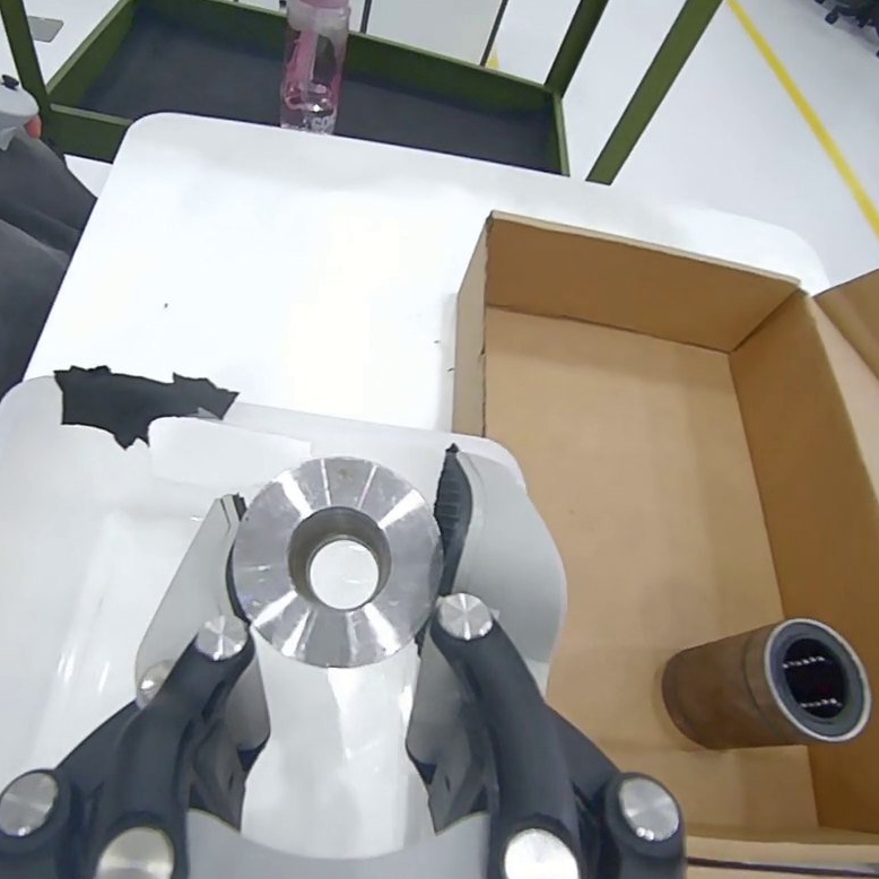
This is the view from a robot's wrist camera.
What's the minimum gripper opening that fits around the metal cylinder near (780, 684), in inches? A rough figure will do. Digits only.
2
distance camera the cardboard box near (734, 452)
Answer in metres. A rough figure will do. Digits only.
0.34
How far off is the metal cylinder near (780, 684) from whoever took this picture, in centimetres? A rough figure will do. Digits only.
21
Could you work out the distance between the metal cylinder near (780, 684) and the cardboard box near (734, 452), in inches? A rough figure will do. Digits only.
7
